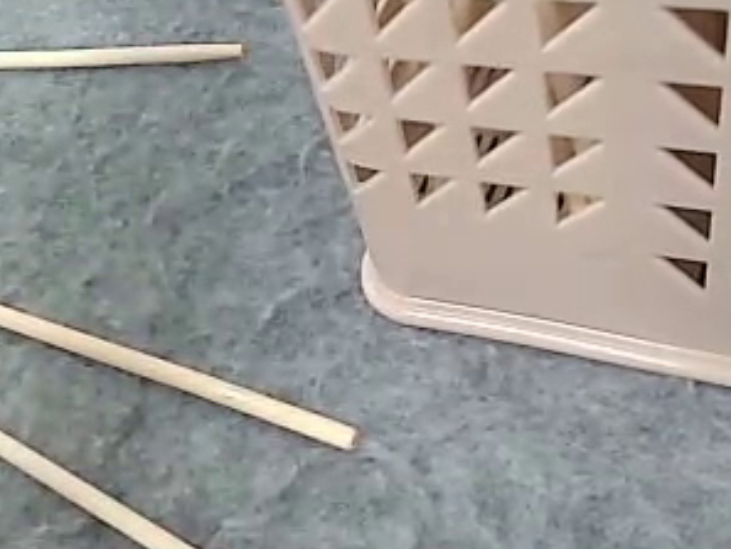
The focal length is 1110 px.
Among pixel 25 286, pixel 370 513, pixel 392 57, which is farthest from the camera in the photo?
pixel 25 286

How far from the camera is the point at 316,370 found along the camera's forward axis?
28.0 cm

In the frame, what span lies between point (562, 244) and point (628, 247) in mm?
14

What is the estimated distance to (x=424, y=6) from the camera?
0.198 m

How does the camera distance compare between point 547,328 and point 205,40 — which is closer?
point 547,328

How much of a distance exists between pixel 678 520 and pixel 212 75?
21.0 centimetres

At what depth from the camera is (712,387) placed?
0.254 m

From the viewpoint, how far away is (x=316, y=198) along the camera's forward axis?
32.0 cm

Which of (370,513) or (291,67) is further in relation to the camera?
(291,67)

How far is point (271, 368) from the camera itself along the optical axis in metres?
0.284

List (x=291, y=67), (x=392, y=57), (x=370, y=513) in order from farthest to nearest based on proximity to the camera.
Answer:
(x=291, y=67) → (x=370, y=513) → (x=392, y=57)

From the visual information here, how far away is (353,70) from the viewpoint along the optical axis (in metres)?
0.217

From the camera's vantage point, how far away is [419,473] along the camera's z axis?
255 millimetres

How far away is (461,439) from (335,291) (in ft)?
0.194

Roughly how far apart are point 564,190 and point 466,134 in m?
0.023

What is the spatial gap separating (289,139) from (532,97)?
0.142 meters

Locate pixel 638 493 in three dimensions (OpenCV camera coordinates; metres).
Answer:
(0.059, 0.048, 0.241)

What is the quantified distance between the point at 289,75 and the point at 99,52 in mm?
74

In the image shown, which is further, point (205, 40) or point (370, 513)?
point (205, 40)

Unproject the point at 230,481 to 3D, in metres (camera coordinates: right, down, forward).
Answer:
(-0.033, 0.050, 0.264)

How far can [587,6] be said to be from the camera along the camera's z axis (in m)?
0.196

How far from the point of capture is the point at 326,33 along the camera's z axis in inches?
8.34

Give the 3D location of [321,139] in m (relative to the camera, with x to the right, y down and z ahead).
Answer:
(-0.013, -0.040, 0.335)
